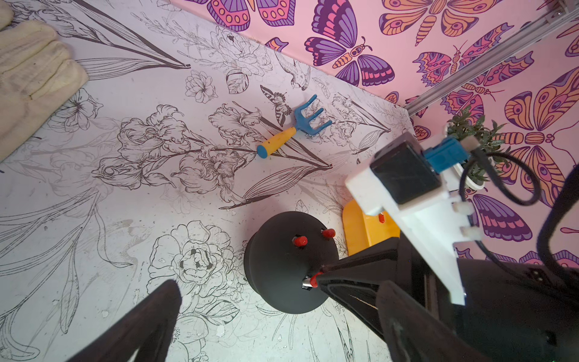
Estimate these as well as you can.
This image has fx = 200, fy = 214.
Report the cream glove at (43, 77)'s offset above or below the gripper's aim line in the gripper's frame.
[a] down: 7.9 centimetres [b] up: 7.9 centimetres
[b]
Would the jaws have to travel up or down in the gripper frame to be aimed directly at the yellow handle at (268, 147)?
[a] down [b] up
[a]
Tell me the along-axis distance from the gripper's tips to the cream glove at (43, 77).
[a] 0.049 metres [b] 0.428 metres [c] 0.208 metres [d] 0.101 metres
[c]
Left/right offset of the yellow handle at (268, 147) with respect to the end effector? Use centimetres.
Left: 2.0 centimetres
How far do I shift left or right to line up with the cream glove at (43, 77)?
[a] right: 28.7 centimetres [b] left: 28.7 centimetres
[b]
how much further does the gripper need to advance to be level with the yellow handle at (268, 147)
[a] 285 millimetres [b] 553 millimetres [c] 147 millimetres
[a]
